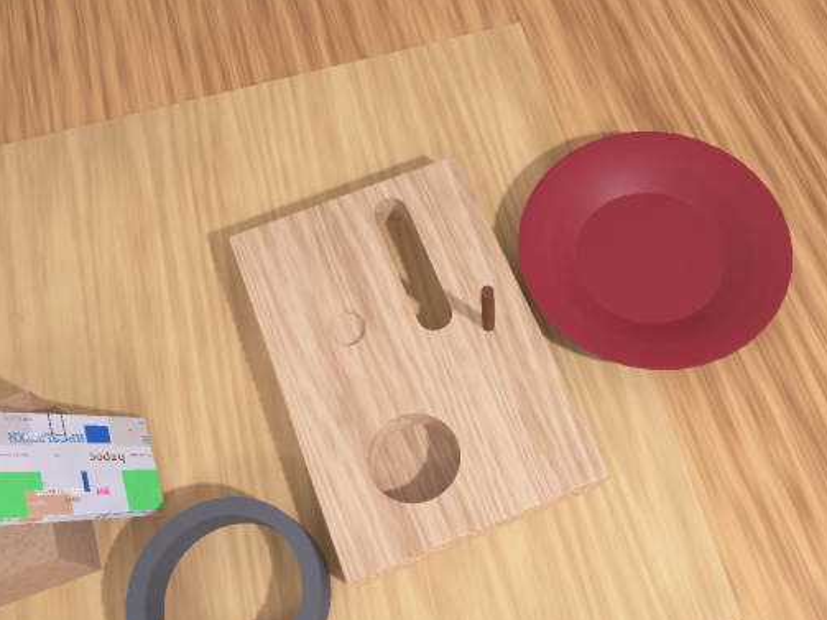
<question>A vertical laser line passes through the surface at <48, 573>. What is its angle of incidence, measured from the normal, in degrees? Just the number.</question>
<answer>90</answer>
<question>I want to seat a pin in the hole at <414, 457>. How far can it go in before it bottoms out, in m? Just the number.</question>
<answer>0.021</answer>
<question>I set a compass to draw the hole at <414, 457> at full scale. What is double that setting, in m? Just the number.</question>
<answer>0.047</answer>
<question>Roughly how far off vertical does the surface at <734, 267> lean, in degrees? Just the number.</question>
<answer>62</answer>
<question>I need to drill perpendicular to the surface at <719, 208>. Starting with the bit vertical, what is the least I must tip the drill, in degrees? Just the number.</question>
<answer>27</answer>
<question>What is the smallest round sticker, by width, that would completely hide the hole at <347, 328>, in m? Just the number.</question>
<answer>0.020</answer>
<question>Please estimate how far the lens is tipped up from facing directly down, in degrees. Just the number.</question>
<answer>26</answer>
